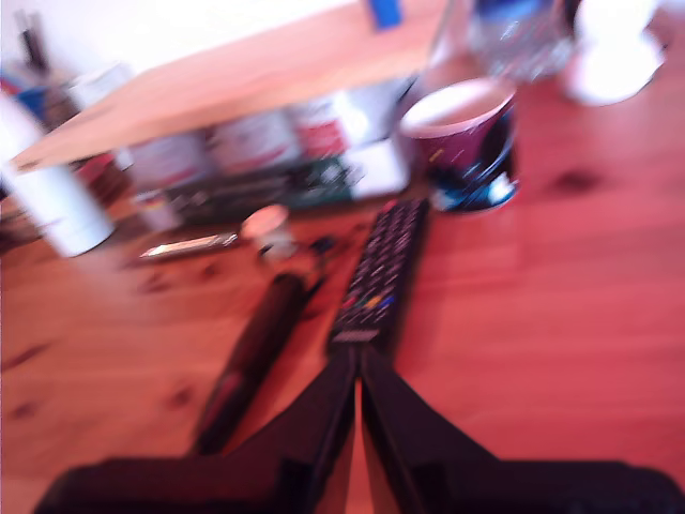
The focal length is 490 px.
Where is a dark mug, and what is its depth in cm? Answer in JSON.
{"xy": [460, 125], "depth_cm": 35.4}
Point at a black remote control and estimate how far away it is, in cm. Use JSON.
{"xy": [369, 310], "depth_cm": 31.7}
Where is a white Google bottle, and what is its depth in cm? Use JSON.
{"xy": [65, 213], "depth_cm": 60.0}
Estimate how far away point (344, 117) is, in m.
0.438
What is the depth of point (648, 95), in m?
0.468
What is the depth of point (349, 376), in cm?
11.0
